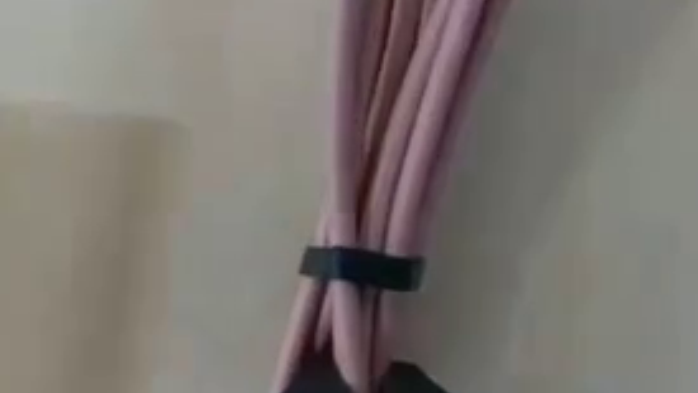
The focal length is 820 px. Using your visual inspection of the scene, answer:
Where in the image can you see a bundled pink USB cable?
(407, 36)

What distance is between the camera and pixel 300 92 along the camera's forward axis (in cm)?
10.0

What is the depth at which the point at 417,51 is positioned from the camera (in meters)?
0.10

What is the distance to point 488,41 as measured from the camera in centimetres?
10.0

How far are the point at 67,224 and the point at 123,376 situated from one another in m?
0.02

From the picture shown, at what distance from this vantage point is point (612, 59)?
10.5 cm

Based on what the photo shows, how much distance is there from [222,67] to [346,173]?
0.02 m

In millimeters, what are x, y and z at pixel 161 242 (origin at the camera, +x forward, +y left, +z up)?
(99, 23, -6)

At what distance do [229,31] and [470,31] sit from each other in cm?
2.8

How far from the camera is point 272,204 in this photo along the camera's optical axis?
0.10 meters

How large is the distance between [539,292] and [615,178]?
0.056 feet

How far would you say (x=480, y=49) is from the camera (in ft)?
0.33

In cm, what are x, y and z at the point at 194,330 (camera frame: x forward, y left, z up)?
(10.0, 1.9, -1.7)

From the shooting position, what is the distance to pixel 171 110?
97 mm

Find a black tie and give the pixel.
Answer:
(366, 264)

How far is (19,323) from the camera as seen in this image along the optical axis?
97mm
